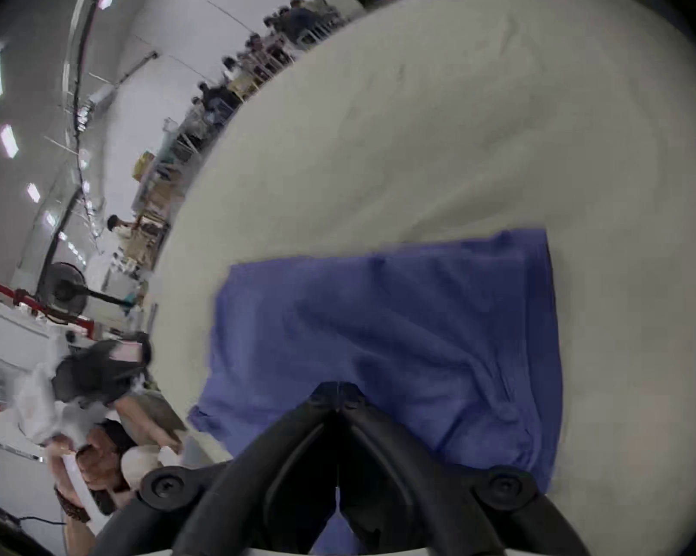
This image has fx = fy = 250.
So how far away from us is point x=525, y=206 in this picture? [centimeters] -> about 12.1 cm
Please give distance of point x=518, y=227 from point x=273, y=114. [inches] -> about 26.3 in
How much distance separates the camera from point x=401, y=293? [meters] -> about 0.152 m
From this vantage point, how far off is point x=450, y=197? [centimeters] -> about 15.5 cm
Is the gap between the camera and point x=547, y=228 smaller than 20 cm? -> yes
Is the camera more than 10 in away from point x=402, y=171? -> no
